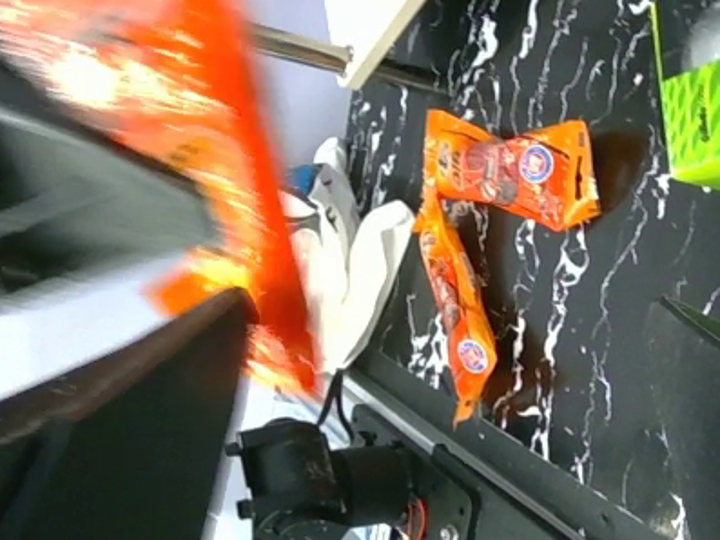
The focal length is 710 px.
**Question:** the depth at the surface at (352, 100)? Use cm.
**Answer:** 77.7 cm

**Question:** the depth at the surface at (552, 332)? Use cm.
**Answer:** 47.6 cm

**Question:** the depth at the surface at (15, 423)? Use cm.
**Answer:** 8.7 cm

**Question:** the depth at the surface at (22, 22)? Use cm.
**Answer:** 16.2 cm

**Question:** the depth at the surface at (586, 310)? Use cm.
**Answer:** 44.9 cm

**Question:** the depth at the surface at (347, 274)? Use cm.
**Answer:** 68.3 cm

